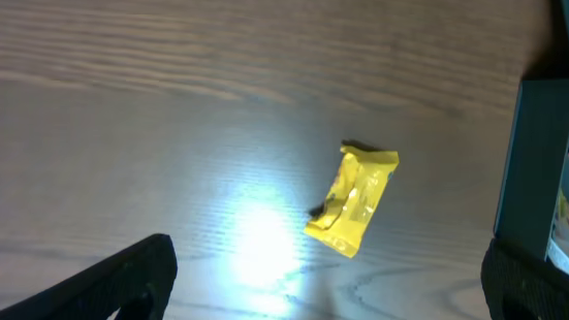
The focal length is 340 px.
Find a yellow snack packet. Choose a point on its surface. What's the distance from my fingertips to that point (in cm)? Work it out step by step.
Where the fingertips would meet: pixel (323, 253), depth ≈ 9.5 cm
Yellow snack packet: pixel (337, 227), depth ≈ 35.3 cm
Forward = object depth - fingertip depth = 35.3 - 9.5 = 25.8 cm
Right of the fingertips ≈ 1.1 cm
Down from the fingertips ≈ 6.4 cm
Total distance = √(forward² + right² + down²) = √(25.8² + 1.1² + 6.4²) = 26.6 cm
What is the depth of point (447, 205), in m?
0.385
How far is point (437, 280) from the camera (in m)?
0.399
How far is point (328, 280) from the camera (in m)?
0.394
